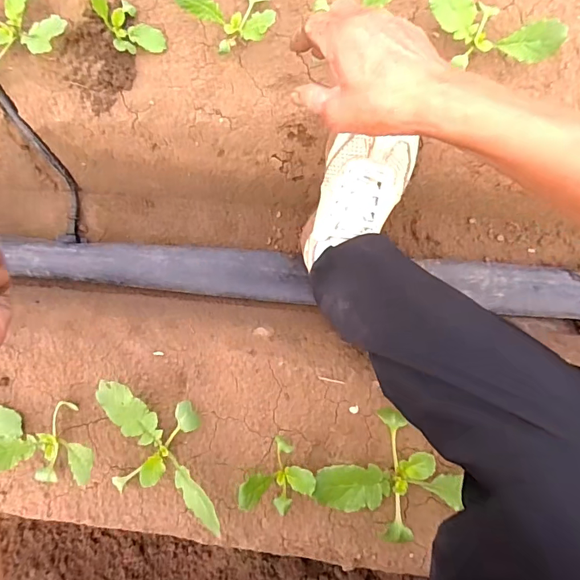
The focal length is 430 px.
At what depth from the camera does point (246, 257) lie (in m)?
0.622

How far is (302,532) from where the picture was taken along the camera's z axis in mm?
478

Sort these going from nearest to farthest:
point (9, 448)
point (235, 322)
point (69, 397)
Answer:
point (9, 448) < point (69, 397) < point (235, 322)

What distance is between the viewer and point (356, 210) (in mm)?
494

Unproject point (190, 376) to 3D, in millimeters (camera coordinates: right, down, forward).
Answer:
(-118, 102, 495)

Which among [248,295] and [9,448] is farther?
[248,295]

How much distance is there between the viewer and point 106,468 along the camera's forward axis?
48.7 centimetres

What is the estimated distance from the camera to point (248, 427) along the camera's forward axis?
1.596 ft

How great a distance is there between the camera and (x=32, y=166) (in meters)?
0.597

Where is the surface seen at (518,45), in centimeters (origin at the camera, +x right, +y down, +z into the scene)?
(22.9, -24.7, 44.8)

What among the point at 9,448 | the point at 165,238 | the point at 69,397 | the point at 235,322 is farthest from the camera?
the point at 165,238

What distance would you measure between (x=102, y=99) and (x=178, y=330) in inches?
11.78

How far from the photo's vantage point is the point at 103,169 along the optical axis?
0.590 metres

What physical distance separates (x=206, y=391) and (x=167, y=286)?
0.187 meters

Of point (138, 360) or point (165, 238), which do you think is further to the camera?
point (165, 238)

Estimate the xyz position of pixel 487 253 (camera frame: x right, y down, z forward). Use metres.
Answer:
(0.277, -0.052, 0.626)

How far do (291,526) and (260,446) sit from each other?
0.093m

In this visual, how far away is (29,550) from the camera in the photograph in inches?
24.09

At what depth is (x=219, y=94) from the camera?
0.498m

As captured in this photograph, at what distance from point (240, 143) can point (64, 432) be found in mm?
407

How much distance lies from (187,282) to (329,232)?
228mm

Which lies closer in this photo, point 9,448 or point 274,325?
point 9,448

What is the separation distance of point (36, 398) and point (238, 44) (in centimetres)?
48.6
